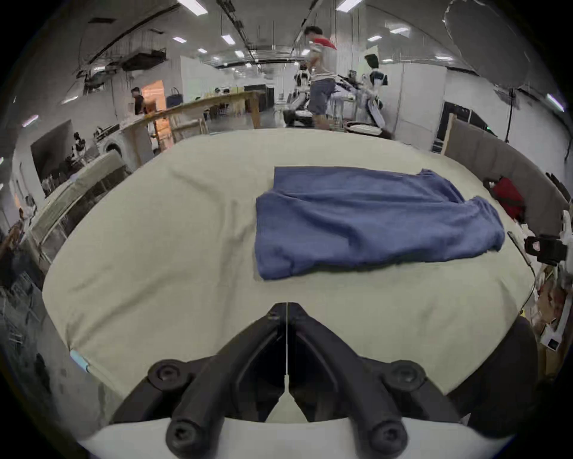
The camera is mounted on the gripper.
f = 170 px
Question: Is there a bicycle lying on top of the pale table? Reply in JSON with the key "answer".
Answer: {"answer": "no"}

Question: Find which of the spot at 292,236 and the spot at 324,192 lies farther from the camera.
Answer: The spot at 324,192.

Question: So how far away from us is the spot at 181,303 in this picture?
Answer: 162 millimeters.

Question: Please compute the straight-line distance between the spot at 181,303 and the spot at 292,236.
Answer: 165 millimeters.

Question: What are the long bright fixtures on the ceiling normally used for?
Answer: They are normally used to light up the room.

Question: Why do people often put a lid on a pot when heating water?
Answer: A lid keeps heat and steam in, so the water boils faster.

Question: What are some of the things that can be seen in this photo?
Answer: There is a large pale table with fabric lying on it, a black gripper, ceiling lights, a grey padded seat or panel, and people in the background.

Question: Answer this for the image: the spot at 297,151 closer to the camera than the shirt @ 365,220?
Answer: No.

